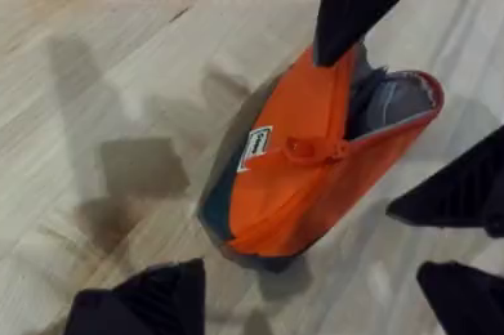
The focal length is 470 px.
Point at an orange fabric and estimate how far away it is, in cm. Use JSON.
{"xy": [303, 182], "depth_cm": 28.4}
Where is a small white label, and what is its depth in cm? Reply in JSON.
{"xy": [259, 134], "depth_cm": 33.4}
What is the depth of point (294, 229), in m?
0.300
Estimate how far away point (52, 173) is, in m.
0.306
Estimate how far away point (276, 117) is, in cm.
33.1
